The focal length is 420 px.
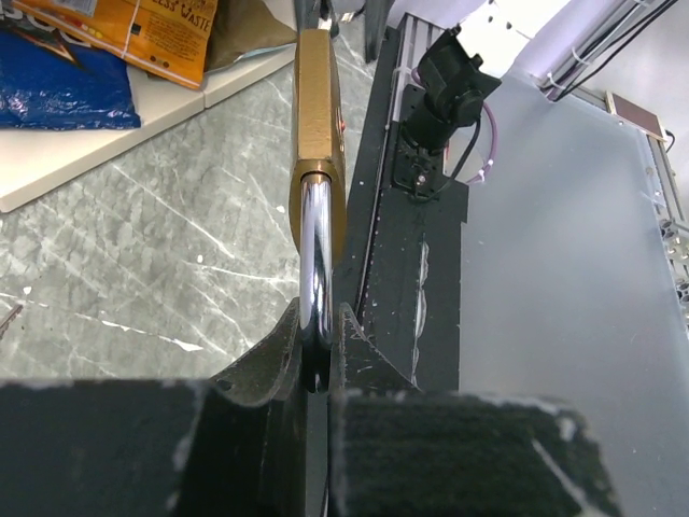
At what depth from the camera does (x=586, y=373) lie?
0.512 metres

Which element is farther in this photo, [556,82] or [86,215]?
[556,82]

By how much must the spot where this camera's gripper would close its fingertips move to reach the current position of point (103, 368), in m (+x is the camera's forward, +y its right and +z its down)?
(0.195, -0.191, 0.071)

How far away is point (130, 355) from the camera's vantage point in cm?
35.5

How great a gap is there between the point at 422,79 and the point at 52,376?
1.577 ft

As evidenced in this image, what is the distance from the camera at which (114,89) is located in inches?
16.02

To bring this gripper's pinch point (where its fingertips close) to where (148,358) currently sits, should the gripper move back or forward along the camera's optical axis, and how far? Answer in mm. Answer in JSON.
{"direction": "forward", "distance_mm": 210}

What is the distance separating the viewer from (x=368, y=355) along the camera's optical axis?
9.6 cm

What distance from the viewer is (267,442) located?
4.9 cm

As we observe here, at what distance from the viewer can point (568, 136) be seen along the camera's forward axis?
737 millimetres

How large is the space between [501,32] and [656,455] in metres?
0.513

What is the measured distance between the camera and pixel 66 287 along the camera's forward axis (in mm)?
361

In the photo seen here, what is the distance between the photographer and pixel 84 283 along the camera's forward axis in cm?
36.7

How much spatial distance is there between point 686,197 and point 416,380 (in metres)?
0.748

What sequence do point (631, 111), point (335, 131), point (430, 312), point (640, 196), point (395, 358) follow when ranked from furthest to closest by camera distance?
point (631, 111)
point (640, 196)
point (430, 312)
point (395, 358)
point (335, 131)

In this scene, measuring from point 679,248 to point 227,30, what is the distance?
0.769 metres

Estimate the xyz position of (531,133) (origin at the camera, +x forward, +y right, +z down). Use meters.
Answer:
(0.700, 0.315, -0.214)

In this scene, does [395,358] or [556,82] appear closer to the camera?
[395,358]

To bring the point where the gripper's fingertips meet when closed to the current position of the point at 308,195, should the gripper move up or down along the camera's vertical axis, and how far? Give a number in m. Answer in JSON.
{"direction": "up", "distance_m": 0.035}

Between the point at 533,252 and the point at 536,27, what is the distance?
0.279 meters

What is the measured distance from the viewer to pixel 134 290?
0.379 meters

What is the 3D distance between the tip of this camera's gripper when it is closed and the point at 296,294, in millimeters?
286

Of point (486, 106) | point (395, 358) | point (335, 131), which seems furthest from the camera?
point (486, 106)

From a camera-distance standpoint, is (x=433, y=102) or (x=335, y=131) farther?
(x=433, y=102)

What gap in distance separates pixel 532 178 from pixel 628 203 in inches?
8.15

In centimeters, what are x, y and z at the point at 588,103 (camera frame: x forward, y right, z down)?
(81.5, 47.9, -30.7)

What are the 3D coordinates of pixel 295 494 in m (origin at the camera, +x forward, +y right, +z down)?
(0.074, -0.008, 0.041)
